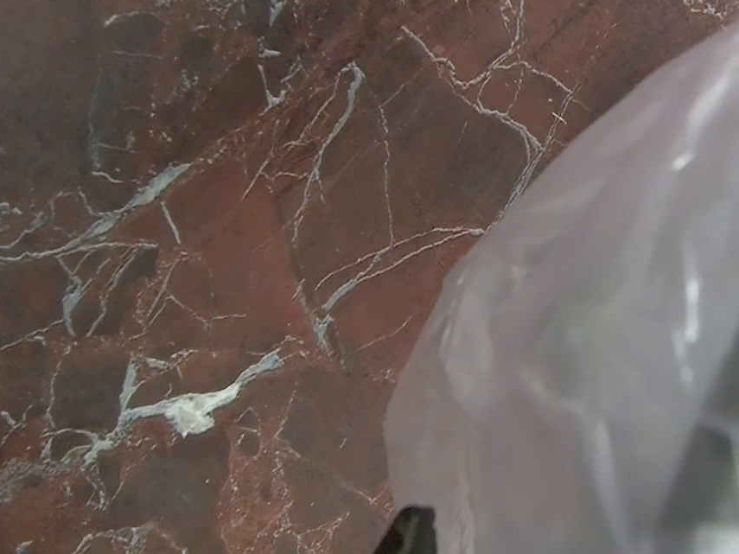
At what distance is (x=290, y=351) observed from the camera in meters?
0.340

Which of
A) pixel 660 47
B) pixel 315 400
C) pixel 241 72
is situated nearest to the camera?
pixel 660 47

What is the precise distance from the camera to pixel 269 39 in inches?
12.35

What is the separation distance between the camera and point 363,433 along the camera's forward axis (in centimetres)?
34.0

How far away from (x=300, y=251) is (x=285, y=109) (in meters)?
0.070

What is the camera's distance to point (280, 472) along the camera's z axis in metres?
0.353

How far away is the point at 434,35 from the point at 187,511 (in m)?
0.272

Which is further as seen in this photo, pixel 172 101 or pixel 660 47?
pixel 172 101

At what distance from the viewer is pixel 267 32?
0.313 m

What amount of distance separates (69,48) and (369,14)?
0.494ft

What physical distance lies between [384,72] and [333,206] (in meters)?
0.071

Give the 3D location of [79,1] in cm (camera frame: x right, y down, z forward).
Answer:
(-14.0, -13.3, 33.0)

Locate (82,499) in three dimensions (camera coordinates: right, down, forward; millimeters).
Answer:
(-141, 106, 377)

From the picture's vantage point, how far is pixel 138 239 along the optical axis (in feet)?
1.136

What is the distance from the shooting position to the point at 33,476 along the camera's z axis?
1.247 ft

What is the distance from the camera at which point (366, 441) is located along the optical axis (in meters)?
0.340

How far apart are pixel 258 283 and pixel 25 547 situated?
0.591ft

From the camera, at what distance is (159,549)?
0.374 meters

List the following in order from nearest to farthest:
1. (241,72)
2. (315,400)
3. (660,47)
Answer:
(660,47), (241,72), (315,400)

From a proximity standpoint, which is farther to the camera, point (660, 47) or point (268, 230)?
point (268, 230)

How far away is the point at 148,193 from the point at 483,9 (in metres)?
0.195

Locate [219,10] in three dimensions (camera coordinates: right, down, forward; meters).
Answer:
(-0.073, -0.129, 0.316)
